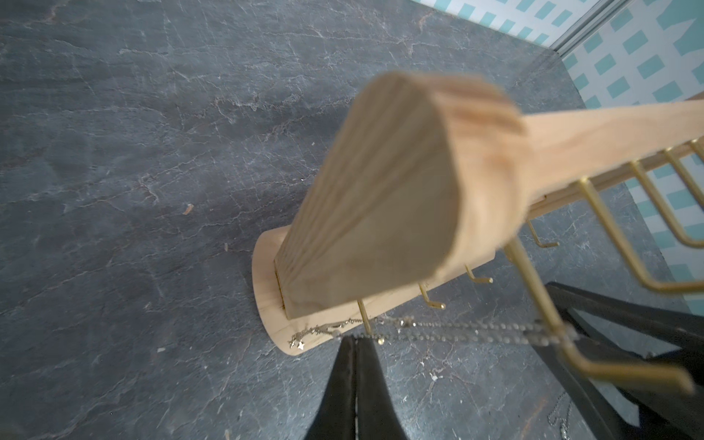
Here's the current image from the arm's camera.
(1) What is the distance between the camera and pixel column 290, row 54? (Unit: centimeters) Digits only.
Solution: 27.4
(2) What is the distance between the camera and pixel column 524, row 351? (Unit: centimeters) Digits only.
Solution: 25.7
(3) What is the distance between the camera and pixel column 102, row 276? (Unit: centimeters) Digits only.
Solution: 15.7
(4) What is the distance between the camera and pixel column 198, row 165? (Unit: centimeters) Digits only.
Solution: 20.0
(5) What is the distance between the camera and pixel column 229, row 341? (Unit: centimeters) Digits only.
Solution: 16.9
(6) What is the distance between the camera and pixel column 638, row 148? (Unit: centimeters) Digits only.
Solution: 7.1
